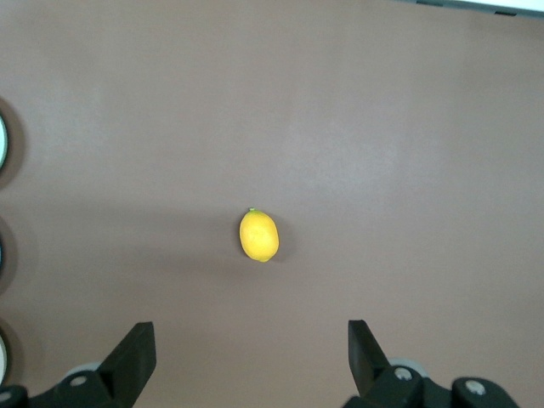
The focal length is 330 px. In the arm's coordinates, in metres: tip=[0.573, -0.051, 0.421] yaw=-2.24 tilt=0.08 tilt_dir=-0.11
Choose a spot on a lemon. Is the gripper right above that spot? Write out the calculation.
Lemon: at (259, 238)
Going straight down, the gripper lands at: (276, 229)
Offset right in the picture ≈ -0.026 m
Offset up in the picture ≈ -0.012 m
Picture right, in the arm's axes = (cos(yaw), sin(yaw)) = (cos(-2.24), sin(-2.24)) = (-0.620, -0.784)
Picture up, in the arm's axes = (-sin(yaw), cos(yaw)) = (0.784, -0.620)
Move = offset right * picture right + offset up * picture up = -0.026 * (-0.620, -0.784) + (-0.012) * (0.784, -0.620) = (0.007, 0.028) m
New position = tip + move = (0.573, -0.051) + (0.007, 0.028) = (0.580, -0.023) m
Distance to move = sqrt(0.007^2 + 0.028^2) = 0.029 m
Lined up (within 0.02 m)? 0.029 >= 0.02, so no
